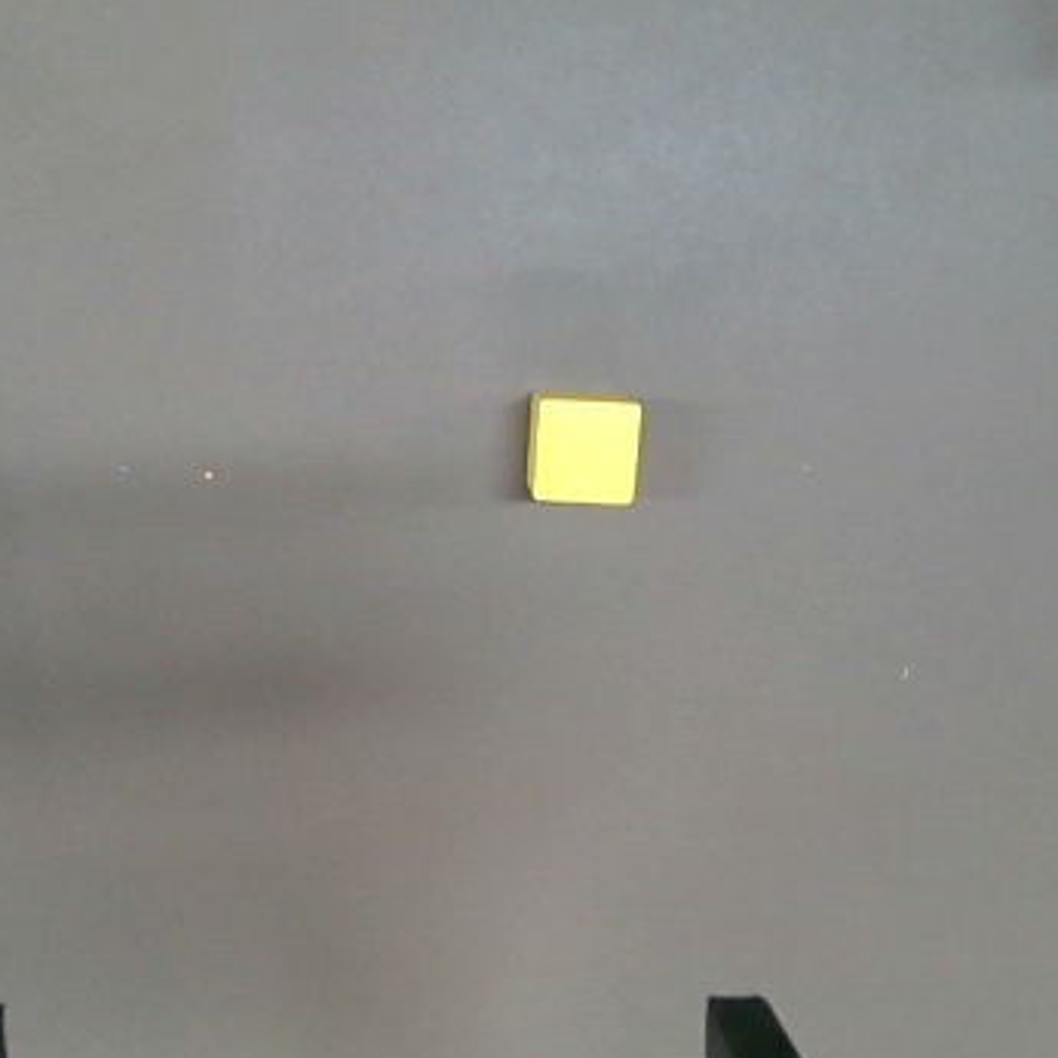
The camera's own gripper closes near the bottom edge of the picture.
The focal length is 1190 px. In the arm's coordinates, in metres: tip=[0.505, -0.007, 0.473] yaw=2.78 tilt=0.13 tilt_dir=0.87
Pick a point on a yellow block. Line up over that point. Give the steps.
Yellow block: pixel (584, 461)
Spot straight below the gripper: (443, 492)
Gap right in the image ~ 0.070 m
Gap up in the image ~ 0.022 m
Image right, in the arm's axes = (cos(yaw), sin(yaw)) = (cos(2.78), sin(2.78)) = (-0.935, 0.354)
Image up, in the arm's axes = (-sin(yaw), cos(yaw)) = (-0.354, -0.935)
Move = gap right * image right + gap up * image up = 0.070 * (-0.935, 0.354) + 0.022 * (-0.354, -0.935) = (-0.073, 0.004) m
Goal = tip + move = (0.505, -0.007) + (-0.073, 0.004) = (0.432, -0.003) m
Distance to move = sqrt((-0.073)**2 + 0.004**2) = 0.073 m
Lined up before moving (within 0.02 m)? 0.073 >= 0.02, so no
